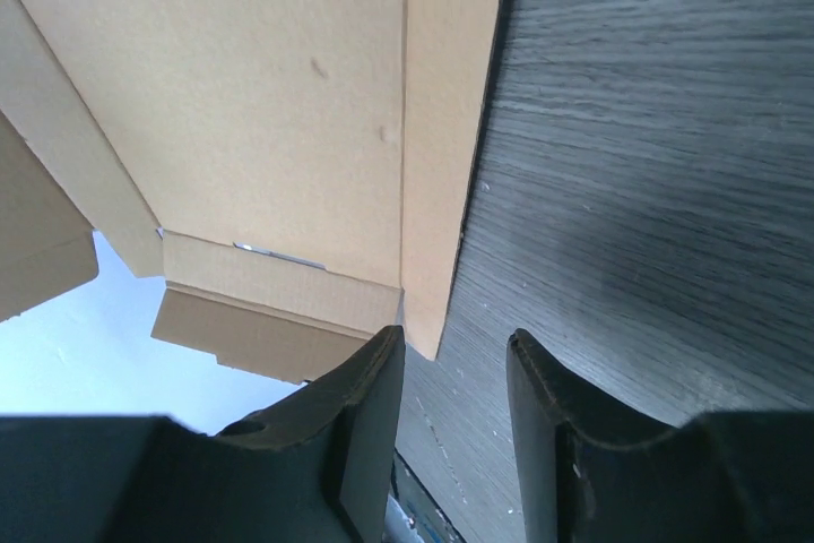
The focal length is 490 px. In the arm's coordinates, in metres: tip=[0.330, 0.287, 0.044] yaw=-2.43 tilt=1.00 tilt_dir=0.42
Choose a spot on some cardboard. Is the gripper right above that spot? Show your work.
Cardboard: pixel (40, 231)
Spot straight below the gripper: (535, 298)
Gap right in the picture ~ -0.190 m
Gap up in the picture ~ -0.017 m, ignoring height (the point only appears above the landing spot because of the viewpoint)
Picture right, in the arm's axes = (cos(yaw), sin(yaw)) = (cos(-2.43), sin(-2.43)) = (-0.757, -0.653)
Picture up, in the arm's axes = (-sin(yaw), cos(yaw)) = (0.653, -0.757)
Move = gap right * picture right + gap up * picture up = -0.190 * (-0.757, -0.653) + (-0.017) * (0.653, -0.757) = (0.133, 0.137) m
New position = tip + move = (0.330, 0.287) + (0.133, 0.137) = (0.463, 0.424) m
Distance to move = sqrt(0.133**2 + 0.137**2) = 0.191 m
Lined up (within 0.02 m)? 0.191 >= 0.02, so no
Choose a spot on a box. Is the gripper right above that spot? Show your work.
Box: pixel (250, 130)
Spot straight below the gripper: (535, 298)
Gap right in the picture ~ -0.113 m
Gap up in the picture ~ 0.036 m
Picture right, in the arm's axes = (cos(yaw), sin(yaw)) = (cos(-2.43), sin(-2.43)) = (-0.757, -0.653)
Picture up, in the arm's axes = (-sin(yaw), cos(yaw)) = (0.653, -0.757)
Move = gap right * picture right + gap up * picture up = -0.113 * (-0.757, -0.653) + 0.036 * (0.653, -0.757) = (0.109, 0.047) m
New position = tip + move = (0.330, 0.287) + (0.109, 0.047) = (0.439, 0.334) m
Distance to move = sqrt(0.109**2 + 0.047**2) = 0.119 m
Lined up (within 0.02 m)? 0.119 >= 0.02, so no
